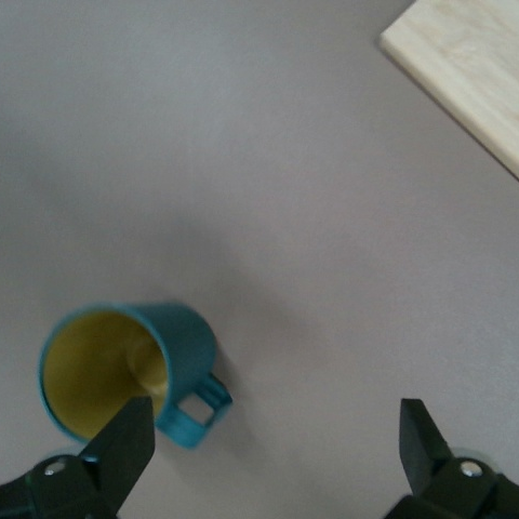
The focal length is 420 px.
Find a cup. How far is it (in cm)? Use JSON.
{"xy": [110, 351], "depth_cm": 31.6}
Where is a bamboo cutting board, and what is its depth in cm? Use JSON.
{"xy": [483, 56], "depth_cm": 30.8}
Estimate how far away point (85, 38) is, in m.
0.360
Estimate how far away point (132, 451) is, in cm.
13.2
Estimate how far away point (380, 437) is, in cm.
31.4
